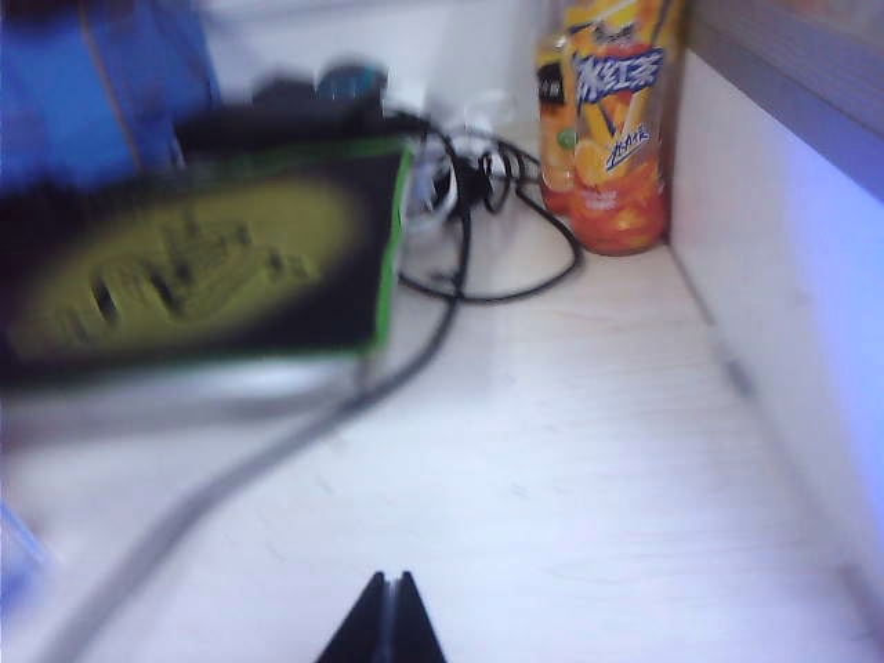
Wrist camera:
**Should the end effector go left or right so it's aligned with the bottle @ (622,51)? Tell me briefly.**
Right, I think.

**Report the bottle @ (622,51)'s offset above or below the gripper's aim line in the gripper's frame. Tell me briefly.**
Should be 3 cm up.

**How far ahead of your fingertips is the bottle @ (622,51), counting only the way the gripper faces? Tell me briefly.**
33 cm from the fingertips.

